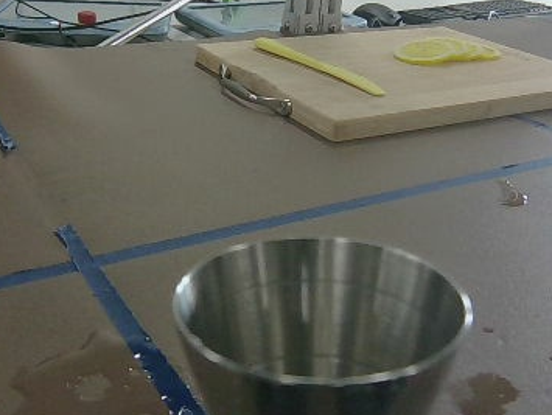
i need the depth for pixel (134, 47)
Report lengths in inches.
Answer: 28.9
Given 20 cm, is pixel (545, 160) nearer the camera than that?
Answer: No
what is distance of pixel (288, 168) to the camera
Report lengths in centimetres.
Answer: 47.9
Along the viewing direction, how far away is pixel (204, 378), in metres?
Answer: 0.169
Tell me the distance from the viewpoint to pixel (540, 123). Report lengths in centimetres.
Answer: 60.2
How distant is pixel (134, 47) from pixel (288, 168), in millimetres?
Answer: 329
